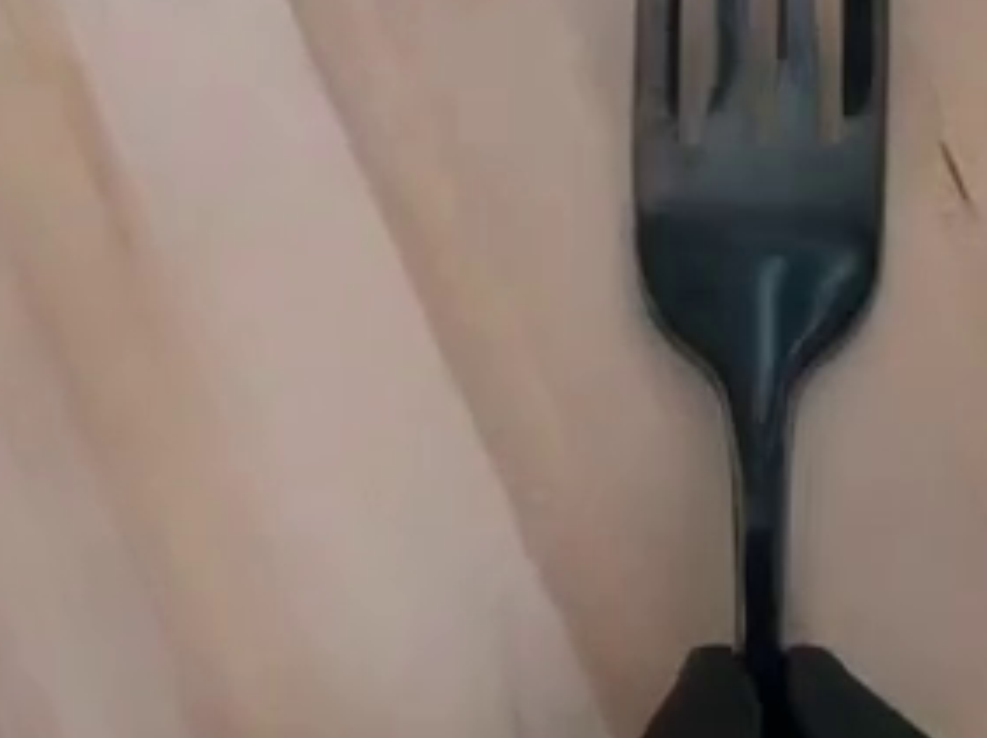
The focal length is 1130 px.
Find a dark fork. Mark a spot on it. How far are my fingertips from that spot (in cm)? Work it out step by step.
Where the fingertips would meet: pixel (777, 691), depth ≈ 10.9 cm
Dark fork: pixel (757, 183), depth ≈ 10.5 cm
Ahead = object depth − fingertip depth = 10.5 − 10.9 = -0.4 cm
Right of the fingertips ≈ -0.2 cm
Down from the fingertips ≈ -4.8 cm
Distance = √(ahead² + right² + down²) = √((-0.4)² + (-0.2)² + (-4.8)²) = 4.8 cm
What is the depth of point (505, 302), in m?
0.112
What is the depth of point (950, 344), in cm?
11.1
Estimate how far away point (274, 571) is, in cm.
11.1
